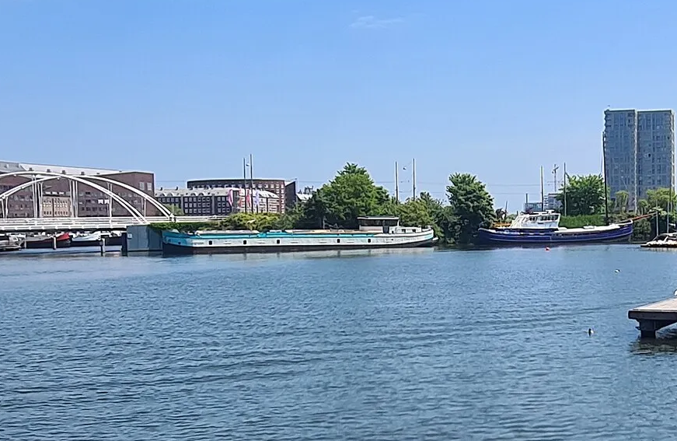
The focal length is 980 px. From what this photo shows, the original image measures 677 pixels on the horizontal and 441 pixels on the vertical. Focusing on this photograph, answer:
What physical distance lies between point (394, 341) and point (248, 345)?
15.6ft

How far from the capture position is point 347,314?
43557mm

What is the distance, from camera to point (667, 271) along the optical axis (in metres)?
75.2

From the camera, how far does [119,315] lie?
4717cm

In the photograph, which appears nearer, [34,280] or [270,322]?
[270,322]

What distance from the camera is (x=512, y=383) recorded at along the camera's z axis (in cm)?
2258

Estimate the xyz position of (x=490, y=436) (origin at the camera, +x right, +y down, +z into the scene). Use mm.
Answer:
(2657, 3793, 16870)

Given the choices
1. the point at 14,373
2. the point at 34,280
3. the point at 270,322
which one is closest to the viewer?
the point at 14,373

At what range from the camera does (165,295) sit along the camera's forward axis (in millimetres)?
60842

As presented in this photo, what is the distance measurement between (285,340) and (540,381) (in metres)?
13.1

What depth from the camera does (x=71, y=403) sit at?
75.9 feet

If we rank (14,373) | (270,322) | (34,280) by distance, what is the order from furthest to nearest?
(34,280) → (270,322) → (14,373)

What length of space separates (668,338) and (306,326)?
1471 cm

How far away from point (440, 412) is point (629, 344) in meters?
11.9

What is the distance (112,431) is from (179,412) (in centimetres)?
195

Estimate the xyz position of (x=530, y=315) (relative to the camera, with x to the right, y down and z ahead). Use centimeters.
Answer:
(803, 399, 4038)

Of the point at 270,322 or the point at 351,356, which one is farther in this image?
the point at 270,322

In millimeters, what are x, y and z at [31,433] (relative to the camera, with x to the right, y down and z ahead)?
(-5725, 4094, 19821)

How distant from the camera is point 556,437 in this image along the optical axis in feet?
54.3

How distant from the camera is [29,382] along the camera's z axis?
1047 inches

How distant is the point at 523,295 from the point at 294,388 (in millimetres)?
30889

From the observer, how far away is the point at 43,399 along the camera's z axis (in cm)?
2382

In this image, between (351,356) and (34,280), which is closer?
(351,356)
